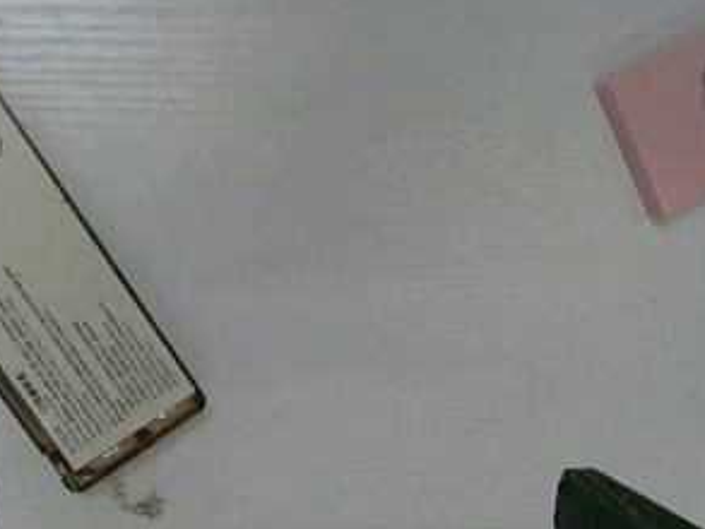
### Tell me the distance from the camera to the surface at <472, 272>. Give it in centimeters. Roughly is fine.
32 cm

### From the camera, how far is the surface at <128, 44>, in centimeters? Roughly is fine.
30 cm

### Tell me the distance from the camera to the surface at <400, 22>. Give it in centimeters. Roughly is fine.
32 cm

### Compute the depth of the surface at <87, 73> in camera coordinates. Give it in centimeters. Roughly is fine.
30 cm

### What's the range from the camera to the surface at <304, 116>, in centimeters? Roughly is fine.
31 cm

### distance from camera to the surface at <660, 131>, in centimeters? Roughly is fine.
33 cm

